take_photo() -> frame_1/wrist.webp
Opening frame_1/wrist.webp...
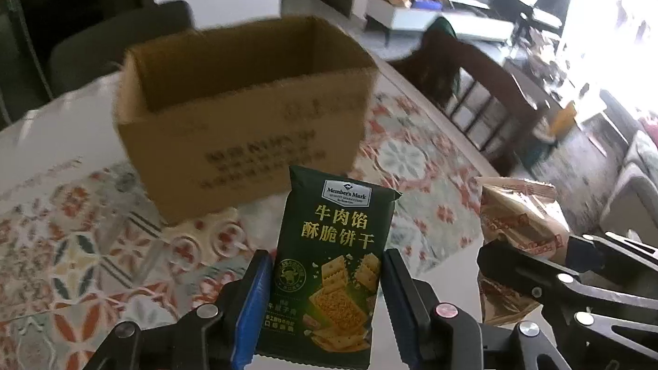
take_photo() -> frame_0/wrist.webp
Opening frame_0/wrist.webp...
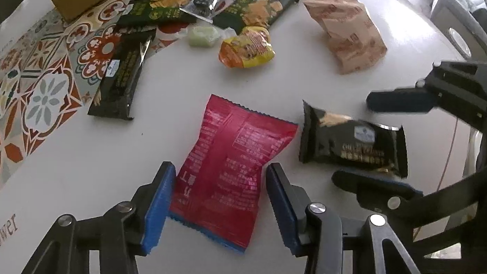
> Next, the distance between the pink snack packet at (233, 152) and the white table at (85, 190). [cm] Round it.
11
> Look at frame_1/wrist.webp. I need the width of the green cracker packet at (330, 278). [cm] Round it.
4
